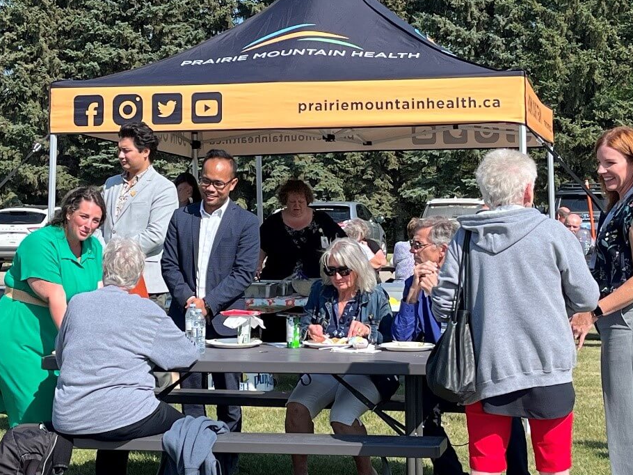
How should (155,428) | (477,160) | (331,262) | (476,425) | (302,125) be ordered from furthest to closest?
(477,160), (302,125), (331,262), (155,428), (476,425)

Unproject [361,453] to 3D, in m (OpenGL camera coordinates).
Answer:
(0.19, -0.91, -3.74)

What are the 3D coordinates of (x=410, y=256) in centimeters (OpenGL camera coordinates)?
(86, -18, -811)

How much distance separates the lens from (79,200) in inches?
164

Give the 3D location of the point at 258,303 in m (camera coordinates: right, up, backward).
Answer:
(-0.41, -0.47, -6.31)

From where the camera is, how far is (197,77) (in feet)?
21.2

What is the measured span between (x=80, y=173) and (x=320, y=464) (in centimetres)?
2992

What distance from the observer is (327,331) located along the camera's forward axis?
463 centimetres

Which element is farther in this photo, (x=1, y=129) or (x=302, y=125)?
(x=1, y=129)

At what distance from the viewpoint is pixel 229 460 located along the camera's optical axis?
16.1 ft

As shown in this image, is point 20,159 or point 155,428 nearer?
point 155,428

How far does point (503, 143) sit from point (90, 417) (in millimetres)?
6441

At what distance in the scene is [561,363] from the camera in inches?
122

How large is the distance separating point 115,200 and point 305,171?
25.0 metres

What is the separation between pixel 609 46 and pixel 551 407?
30.7 m

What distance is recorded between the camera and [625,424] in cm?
341

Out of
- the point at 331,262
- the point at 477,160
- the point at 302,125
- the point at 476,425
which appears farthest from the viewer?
the point at 477,160

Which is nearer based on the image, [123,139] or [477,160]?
[123,139]

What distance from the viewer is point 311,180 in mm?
30776

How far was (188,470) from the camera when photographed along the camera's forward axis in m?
3.58

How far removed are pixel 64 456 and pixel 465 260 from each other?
1936 mm

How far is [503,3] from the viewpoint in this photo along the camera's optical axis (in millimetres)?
32353

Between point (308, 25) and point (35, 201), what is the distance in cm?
3103
